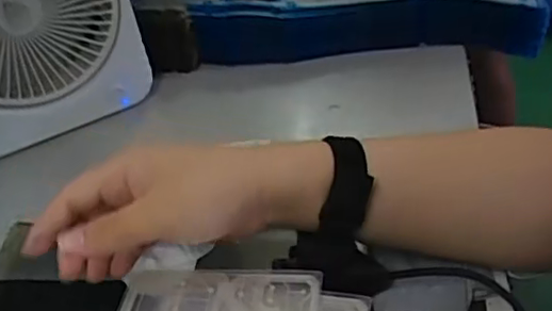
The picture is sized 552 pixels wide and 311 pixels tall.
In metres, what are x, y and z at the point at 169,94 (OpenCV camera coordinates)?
(-0.110, -0.063, 0.662)

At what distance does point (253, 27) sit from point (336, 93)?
4.58 inches

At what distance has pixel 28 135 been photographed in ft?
2.00

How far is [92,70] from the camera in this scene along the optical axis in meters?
0.61

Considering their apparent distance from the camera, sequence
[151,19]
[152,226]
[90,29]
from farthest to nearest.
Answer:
[151,19] → [90,29] → [152,226]

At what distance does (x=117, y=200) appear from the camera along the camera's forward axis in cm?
37.1

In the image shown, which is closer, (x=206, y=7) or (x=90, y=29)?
(x=90, y=29)

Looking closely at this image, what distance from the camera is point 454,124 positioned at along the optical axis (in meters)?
0.61

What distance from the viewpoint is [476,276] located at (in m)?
0.41

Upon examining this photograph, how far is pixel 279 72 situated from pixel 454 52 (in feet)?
0.63

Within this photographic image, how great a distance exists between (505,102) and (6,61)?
135.3 centimetres

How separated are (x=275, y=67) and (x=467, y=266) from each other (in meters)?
0.35

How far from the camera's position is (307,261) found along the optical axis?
1.348ft

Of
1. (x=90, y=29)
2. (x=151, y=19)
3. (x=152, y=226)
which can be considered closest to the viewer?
(x=152, y=226)

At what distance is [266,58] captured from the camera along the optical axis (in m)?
0.69

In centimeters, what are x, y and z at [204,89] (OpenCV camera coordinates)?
(-7.5, -6.8, 66.8)

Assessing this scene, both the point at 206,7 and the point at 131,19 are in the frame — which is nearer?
the point at 131,19

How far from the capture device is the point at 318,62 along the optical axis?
0.69 metres

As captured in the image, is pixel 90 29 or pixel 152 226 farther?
pixel 90 29

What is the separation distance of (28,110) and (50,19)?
0.09 meters

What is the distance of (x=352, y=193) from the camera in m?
0.38

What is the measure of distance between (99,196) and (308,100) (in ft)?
1.01

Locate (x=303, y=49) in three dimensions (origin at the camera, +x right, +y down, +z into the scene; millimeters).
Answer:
(30, -114, 689)
